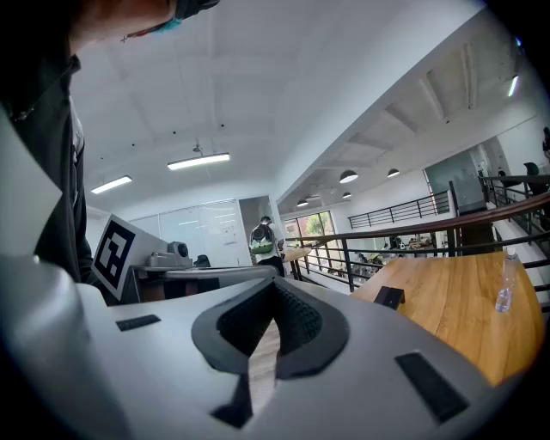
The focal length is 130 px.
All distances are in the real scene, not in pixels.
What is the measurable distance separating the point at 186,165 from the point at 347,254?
10.137 feet

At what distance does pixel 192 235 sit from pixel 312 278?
2968mm

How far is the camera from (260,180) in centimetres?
356.2

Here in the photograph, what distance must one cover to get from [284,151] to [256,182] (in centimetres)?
119.8

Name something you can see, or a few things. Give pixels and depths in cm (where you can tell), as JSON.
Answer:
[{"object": "strip light", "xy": [199, 160], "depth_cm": 209.3}, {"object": "green backpack", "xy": [262, 243]}, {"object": "black metal railing", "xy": [405, 235]}]

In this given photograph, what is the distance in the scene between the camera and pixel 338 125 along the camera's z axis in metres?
1.220

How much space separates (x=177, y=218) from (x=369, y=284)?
390.4 cm

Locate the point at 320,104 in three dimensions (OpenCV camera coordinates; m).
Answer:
(0.581, -1.504, 1.364)

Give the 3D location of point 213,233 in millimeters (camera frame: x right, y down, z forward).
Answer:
(-1568, 389, 3080)

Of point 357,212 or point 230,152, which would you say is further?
point 357,212

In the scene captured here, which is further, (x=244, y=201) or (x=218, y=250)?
(x=244, y=201)

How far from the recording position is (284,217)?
601.2 centimetres

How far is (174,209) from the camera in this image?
115.62 inches

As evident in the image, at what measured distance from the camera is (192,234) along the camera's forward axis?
295.9 centimetres

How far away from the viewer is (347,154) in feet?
14.065

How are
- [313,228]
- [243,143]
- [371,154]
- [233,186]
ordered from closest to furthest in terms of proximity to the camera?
[243,143]
[233,186]
[371,154]
[313,228]

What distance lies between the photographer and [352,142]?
3.660 meters

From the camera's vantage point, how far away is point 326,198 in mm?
6240
